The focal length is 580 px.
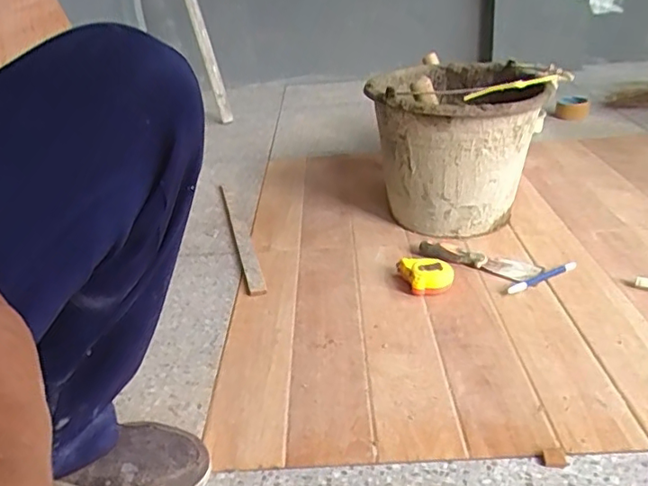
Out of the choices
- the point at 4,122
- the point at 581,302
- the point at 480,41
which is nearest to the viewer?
the point at 4,122

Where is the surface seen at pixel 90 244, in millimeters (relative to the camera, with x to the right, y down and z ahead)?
(-167, 1, 415)

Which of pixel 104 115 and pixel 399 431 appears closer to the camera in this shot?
pixel 104 115

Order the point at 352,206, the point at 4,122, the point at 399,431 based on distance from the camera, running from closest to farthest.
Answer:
the point at 4,122 < the point at 399,431 < the point at 352,206

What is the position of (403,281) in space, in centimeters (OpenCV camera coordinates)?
(12.6, 6.1, 92.1)

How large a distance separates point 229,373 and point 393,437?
24.3 cm

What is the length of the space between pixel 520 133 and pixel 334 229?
1.208 feet

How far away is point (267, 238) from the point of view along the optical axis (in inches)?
43.40

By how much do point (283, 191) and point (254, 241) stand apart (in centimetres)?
23.4

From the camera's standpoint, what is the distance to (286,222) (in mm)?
1164

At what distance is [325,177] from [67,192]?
3.148ft

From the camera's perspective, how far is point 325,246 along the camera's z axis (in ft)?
3.438

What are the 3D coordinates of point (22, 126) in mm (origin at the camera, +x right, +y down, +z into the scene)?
(-211, -82, 406)

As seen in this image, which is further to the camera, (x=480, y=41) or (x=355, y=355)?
(x=480, y=41)

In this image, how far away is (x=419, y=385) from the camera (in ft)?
2.350

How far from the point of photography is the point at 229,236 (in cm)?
110.8

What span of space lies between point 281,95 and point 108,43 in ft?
6.026

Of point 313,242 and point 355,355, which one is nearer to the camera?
point 355,355

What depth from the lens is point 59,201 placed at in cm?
41.1

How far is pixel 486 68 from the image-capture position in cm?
113.8

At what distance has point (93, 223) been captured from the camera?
41.5 cm

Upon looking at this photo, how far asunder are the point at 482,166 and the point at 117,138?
0.700 meters

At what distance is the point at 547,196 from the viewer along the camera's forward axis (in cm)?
122.8
